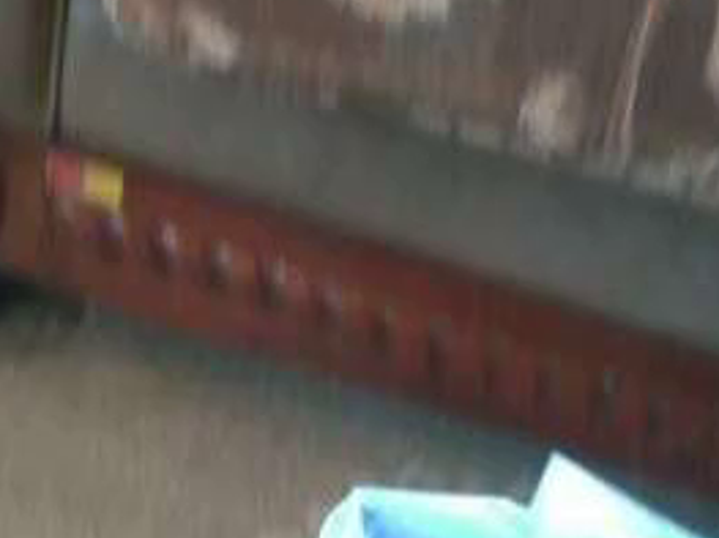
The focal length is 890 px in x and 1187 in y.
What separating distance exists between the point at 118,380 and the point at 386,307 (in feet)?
0.792

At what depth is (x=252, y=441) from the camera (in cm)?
71.5

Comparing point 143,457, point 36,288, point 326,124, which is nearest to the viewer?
point 326,124

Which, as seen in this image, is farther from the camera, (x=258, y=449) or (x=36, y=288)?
(x=36, y=288)

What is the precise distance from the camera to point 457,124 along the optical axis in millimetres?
518

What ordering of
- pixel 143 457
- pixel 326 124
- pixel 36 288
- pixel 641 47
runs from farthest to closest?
pixel 36 288 > pixel 143 457 > pixel 326 124 > pixel 641 47

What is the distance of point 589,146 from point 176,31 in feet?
0.774

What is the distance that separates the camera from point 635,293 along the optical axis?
2.063 feet

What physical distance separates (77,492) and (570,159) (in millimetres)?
375

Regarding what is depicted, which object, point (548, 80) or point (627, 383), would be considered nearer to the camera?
point (548, 80)

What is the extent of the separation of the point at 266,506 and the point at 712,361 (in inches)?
12.77

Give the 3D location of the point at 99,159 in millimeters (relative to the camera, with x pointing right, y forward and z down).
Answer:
(-183, 614, -58)

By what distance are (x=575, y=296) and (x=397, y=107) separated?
0.191m

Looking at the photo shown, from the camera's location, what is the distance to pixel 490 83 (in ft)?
1.627

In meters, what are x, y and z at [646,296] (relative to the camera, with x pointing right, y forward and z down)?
(0.193, 0.629, 0.015)

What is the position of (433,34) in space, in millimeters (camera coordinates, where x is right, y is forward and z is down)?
(37, 488, -93)

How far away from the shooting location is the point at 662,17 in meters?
0.482

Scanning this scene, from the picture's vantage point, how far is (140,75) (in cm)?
59.5

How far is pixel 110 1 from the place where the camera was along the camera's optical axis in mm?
525

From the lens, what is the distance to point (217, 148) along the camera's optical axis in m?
0.612

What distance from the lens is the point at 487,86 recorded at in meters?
0.498

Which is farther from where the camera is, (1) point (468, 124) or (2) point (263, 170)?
(2) point (263, 170)

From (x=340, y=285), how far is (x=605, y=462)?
217 millimetres
